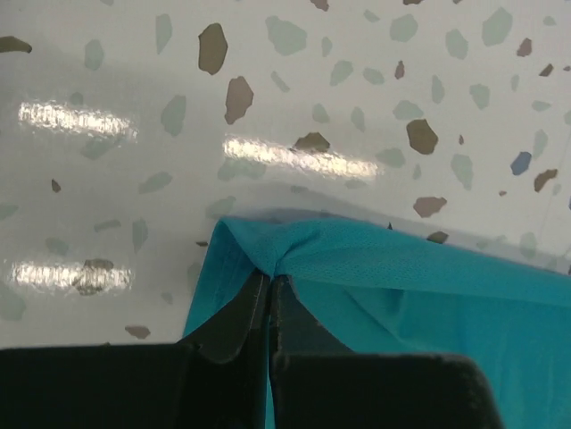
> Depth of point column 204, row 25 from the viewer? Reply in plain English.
5.7 inches, roughly.
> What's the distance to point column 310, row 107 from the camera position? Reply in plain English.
It's 6.4 inches away.
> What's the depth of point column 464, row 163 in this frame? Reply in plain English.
Its depth is about 7.6 inches.
